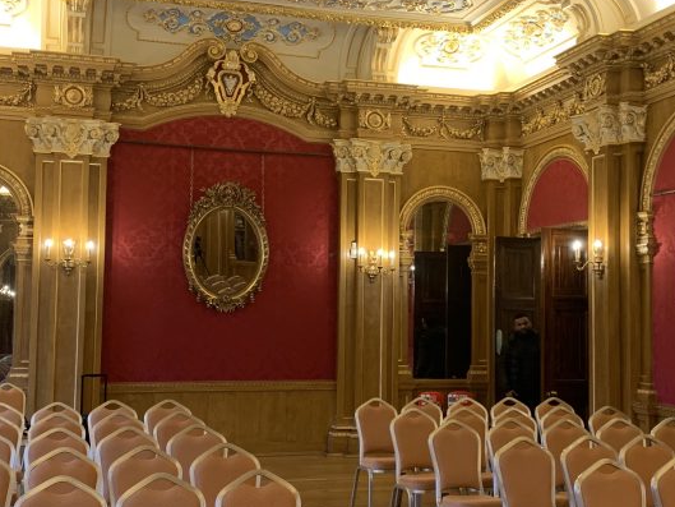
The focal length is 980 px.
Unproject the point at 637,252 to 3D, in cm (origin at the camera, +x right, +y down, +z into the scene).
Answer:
(318, -1, 1033)

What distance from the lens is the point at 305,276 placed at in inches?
497

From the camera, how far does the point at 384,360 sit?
1253 cm

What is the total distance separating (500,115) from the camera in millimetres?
13055

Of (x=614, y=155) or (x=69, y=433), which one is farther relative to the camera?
(x=614, y=155)

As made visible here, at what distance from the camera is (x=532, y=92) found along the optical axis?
12224mm

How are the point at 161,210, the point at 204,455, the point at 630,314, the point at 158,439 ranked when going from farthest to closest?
1. the point at 161,210
2. the point at 630,314
3. the point at 158,439
4. the point at 204,455

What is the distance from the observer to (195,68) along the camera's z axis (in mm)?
12212

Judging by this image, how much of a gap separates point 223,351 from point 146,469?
6.92 m

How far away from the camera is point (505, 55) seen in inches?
513

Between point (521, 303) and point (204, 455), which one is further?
point (521, 303)

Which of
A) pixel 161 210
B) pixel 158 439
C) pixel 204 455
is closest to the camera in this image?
pixel 204 455

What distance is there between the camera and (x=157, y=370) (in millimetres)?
11990

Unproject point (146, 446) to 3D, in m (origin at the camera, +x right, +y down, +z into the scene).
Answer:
(-1.13, 1.14, 5.82)

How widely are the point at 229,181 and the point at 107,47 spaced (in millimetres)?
2170

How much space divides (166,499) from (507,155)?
30.7 feet

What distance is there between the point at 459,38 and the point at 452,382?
4.50 metres

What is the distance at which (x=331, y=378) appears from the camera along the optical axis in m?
12.6

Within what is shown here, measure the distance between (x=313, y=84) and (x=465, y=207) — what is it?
261 centimetres

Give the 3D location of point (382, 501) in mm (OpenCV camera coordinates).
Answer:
(425, 2346, 9243)

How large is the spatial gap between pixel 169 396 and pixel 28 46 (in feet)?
14.8

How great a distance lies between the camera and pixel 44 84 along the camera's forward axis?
1155 cm

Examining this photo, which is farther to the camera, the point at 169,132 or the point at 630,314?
the point at 169,132
